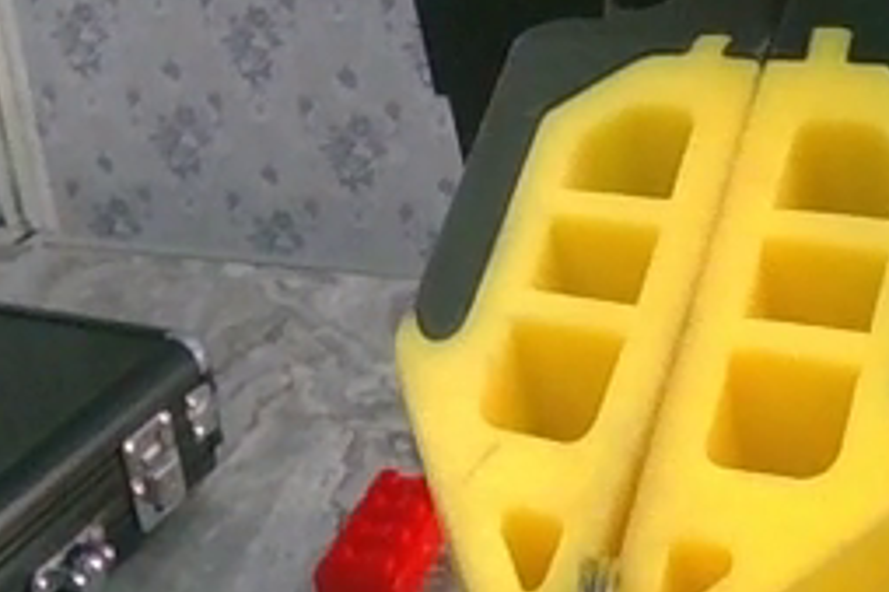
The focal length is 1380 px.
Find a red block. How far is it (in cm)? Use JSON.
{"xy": [383, 555], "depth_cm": 48.9}
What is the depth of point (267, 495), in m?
0.564
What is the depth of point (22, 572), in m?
0.458
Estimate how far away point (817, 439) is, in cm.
10.9
